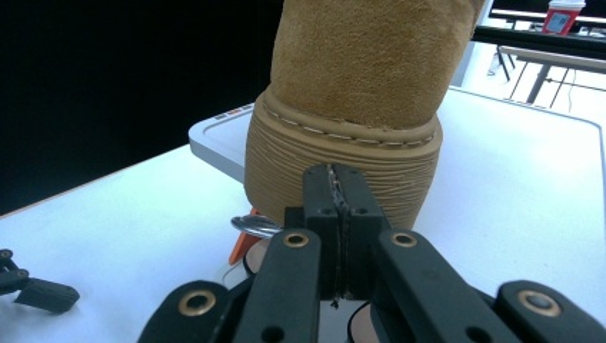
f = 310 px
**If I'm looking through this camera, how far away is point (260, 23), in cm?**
137.7 cm or so.

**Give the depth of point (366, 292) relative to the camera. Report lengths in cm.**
I'd say 8.0 cm.

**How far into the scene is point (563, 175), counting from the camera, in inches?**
It's 7.4 in away.

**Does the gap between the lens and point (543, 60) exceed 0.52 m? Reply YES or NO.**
YES

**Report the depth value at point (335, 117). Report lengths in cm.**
Looks like 12.8 cm.

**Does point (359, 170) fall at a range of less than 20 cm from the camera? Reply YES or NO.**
YES

